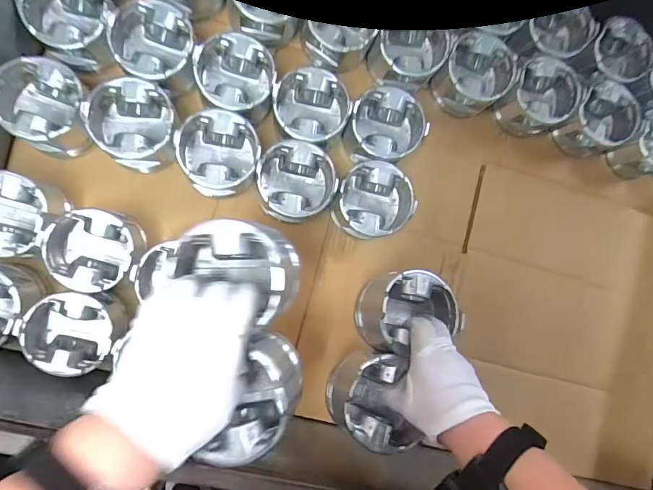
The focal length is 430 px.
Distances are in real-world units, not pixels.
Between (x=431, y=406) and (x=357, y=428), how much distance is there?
0.280ft

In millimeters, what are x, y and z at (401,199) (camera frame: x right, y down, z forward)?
(109, -66, 616)

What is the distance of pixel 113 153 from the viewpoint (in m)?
0.52

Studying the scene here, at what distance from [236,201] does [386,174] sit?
0.21m

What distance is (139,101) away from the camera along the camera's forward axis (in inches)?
20.96

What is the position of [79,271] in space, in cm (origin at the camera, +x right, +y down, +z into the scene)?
(-29.9, 3.2, 51.7)

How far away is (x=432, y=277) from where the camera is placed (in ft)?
1.64

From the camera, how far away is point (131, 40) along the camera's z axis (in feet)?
1.88

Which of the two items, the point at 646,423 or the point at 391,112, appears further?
the point at 646,423

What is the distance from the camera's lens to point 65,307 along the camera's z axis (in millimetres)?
513

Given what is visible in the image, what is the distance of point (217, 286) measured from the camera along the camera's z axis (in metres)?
0.34

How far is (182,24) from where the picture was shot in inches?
21.72

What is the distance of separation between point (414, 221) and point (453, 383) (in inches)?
12.62

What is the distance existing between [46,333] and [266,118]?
1.319ft

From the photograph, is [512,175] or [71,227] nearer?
[71,227]

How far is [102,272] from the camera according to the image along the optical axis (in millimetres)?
534

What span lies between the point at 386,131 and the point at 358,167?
0.09m

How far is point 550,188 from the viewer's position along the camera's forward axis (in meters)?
0.85

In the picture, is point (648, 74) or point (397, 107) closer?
point (397, 107)

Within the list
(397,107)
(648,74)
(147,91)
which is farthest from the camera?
(648,74)

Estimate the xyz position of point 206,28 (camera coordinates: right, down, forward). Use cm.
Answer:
(-17.4, -31.3, 61.8)

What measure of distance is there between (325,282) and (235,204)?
0.17 m

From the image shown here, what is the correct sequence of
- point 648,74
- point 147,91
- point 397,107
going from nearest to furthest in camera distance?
point 147,91
point 397,107
point 648,74
